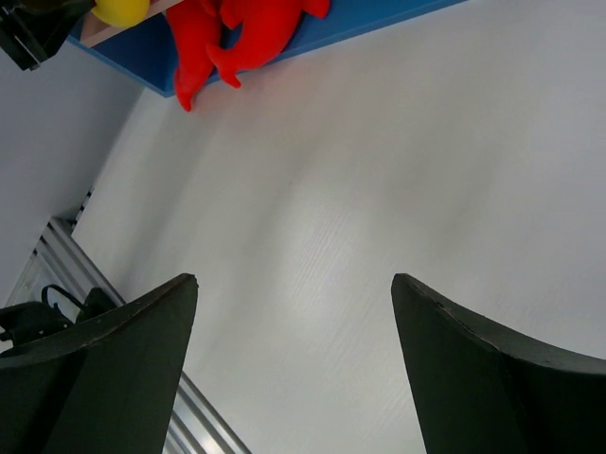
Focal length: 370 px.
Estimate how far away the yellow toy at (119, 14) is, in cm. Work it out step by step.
True size: about 5.1 cm
Opposite edges: (94, 14), (146, 14)
Apparent size = 146 - 94 = 52 px
Depth = focal length * true size / apparent size = 370 * 5.1 / 52 = 36.3 cm
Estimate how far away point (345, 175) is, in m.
0.40
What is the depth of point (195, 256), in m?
0.49
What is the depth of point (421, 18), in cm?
38.7
